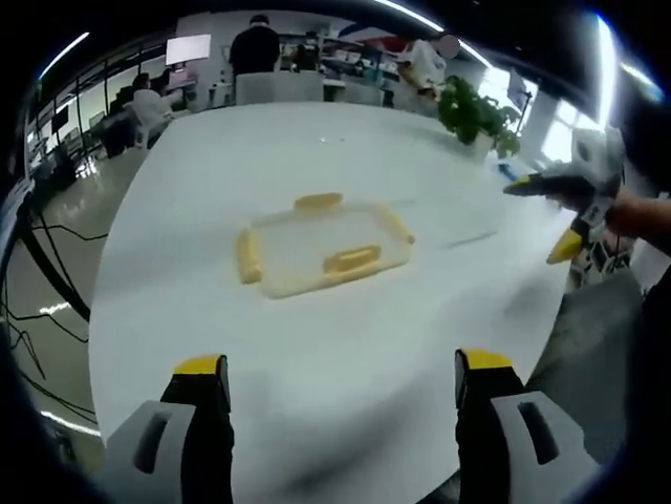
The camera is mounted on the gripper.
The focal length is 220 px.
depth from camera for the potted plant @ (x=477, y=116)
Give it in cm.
roughly 56.6 cm
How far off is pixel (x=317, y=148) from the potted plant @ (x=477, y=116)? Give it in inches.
roughly 23.5 in
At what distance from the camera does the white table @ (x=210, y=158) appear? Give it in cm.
roughly 37.5 cm
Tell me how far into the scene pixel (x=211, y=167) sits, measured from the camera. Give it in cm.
roughly 34.6 cm
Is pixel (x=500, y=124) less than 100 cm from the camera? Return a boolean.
true
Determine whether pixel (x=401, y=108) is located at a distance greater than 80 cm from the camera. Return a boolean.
true
